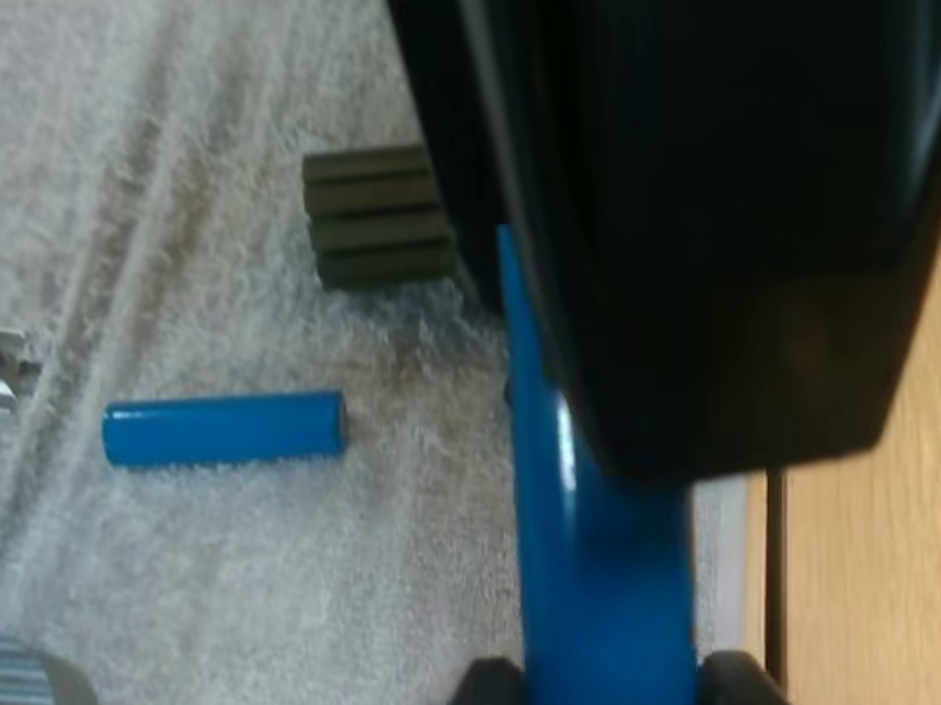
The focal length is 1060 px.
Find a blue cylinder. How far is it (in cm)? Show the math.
Pixel: (203, 431)
Edge pixels: (102, 437), (345, 423)
Apparent size = sqrt((345 - 102)^2 + (437 - 423)^2) = 243 px
True size ≈ 6.6 cm
Depth = focal length * true size / apparent size = 1060 * 6.6 / 243 = 28.8 cm
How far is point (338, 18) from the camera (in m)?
0.37
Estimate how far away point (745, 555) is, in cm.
30.2
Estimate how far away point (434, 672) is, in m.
0.29
